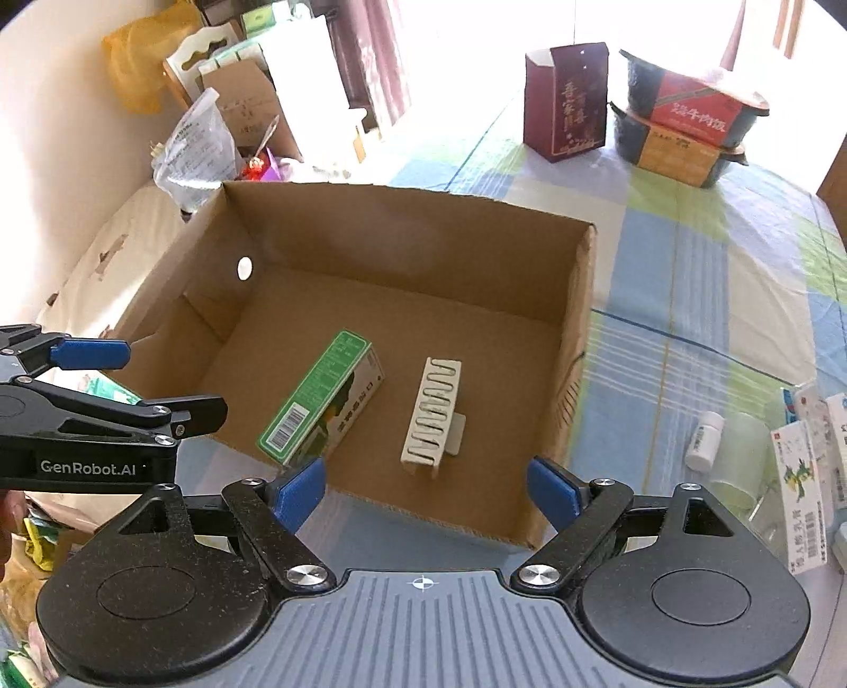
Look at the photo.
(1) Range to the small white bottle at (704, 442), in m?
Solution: 0.26 meters.
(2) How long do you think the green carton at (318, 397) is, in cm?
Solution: 11 centimeters.
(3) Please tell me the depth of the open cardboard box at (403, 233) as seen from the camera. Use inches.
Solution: 12 inches.
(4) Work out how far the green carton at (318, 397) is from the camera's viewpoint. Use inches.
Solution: 11 inches.
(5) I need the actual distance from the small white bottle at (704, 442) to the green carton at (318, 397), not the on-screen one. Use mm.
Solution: 313 millimeters.
